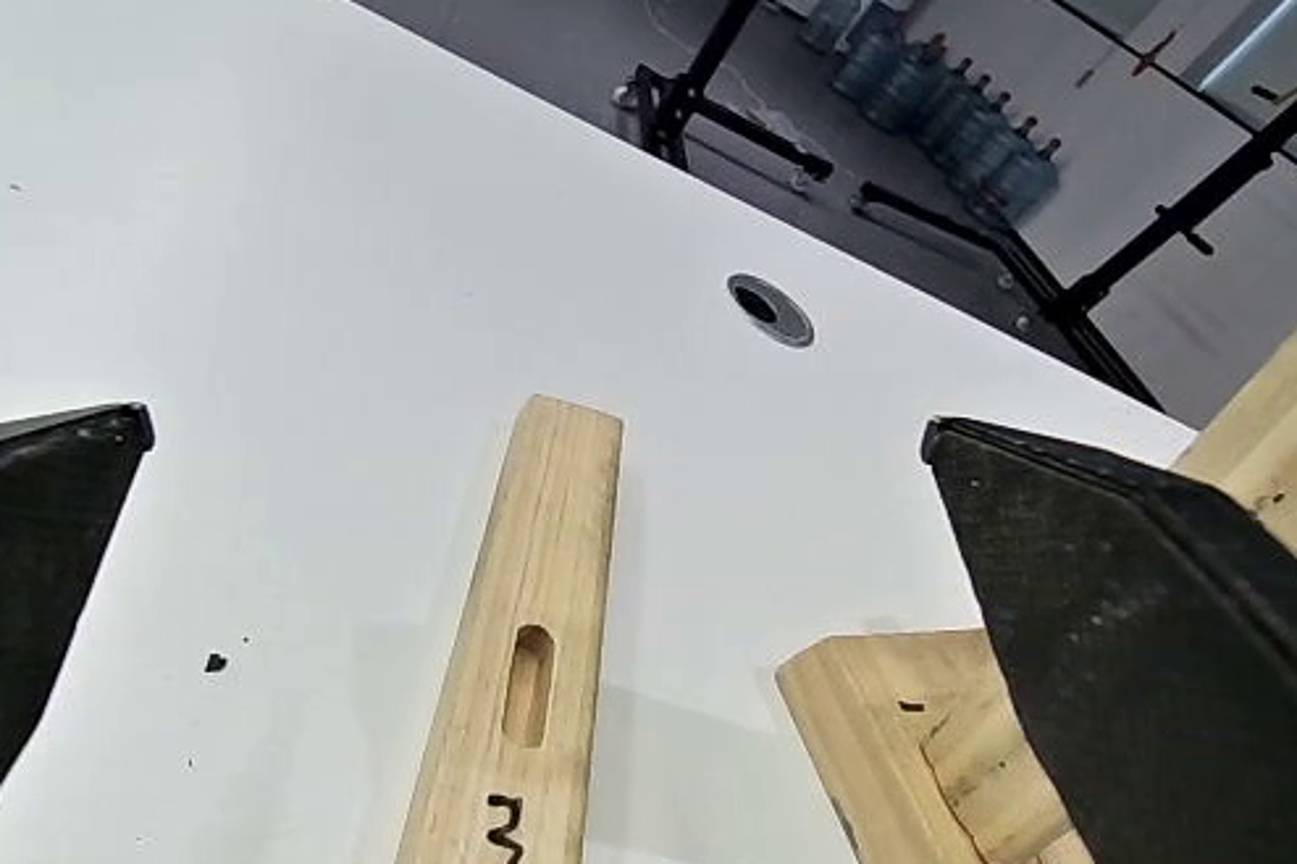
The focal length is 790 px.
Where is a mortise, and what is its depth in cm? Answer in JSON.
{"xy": [531, 663], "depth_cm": 19.9}
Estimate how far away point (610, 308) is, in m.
0.374
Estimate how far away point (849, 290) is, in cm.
52.9
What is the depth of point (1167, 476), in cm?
7.1
